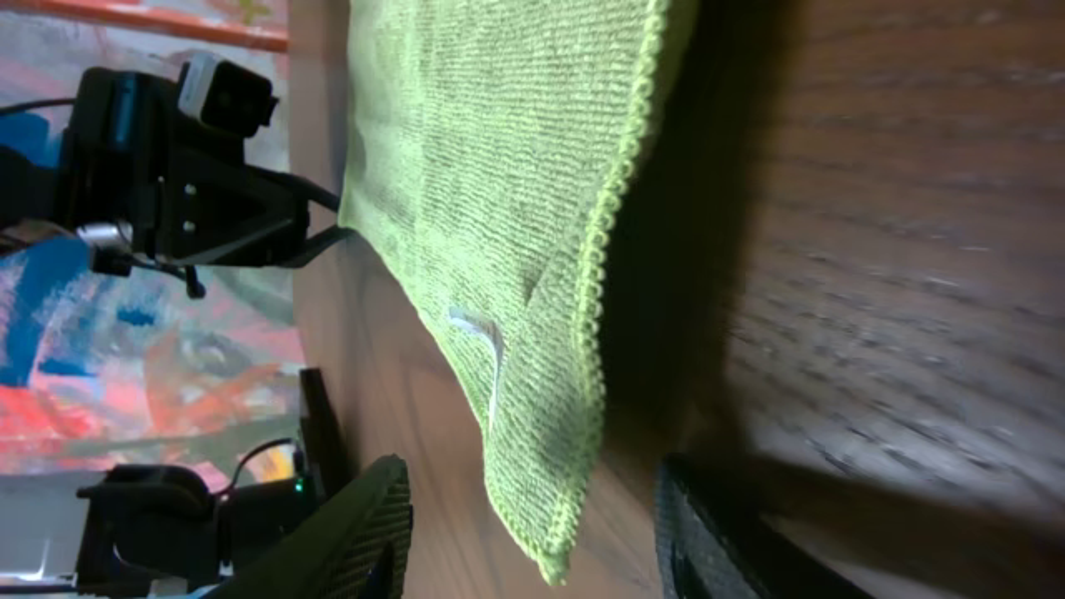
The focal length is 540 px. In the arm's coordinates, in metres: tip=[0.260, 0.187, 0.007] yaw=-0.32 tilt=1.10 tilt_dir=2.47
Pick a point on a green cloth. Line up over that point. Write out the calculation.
Green cloth: pixel (505, 102)
Where the gripper would land: (550, 489)
Gap right in the image ≈ -0.053 m
Gap up in the image ≈ 0.080 m
Image right, in the arm's axes = (cos(yaw), sin(yaw)) = (cos(-0.32), sin(-0.32)) = (0.949, -0.315)
Image up, in the arm's axes = (-sin(yaw), cos(yaw)) = (0.315, 0.949)
Move = gap right × image right + gap up × image up = -0.053 × (0.949, -0.315) + 0.080 × (0.315, 0.949) = (-0.025, 0.093) m
Goal = tip + move = (0.260, 0.187) + (-0.025, 0.093) = (0.235, 0.280) m
Distance to move = √((-0.025)² + 0.093²) = 0.096 m
Lined up before moving (within 0.02 m)? 0.096 ≥ 0.02, so no
